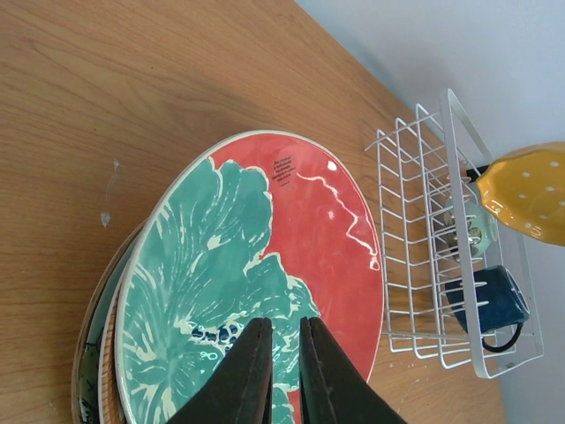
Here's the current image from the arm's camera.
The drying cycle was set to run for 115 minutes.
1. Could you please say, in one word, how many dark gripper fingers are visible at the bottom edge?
Two
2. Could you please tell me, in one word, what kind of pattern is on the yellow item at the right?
Dots
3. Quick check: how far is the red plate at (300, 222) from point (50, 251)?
about 5.9 inches
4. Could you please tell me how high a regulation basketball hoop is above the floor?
10 feet (about 3.05 metres)
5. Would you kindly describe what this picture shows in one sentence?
A stack of plates, topped by a red and green one with a leafy design, sits on a wooden surface near a white wire rack holding dishware, with two dark gripper fingers at the bottom.
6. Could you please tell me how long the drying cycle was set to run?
It was set to run for 115 minutes.
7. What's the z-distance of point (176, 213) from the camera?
about 6.6 inches
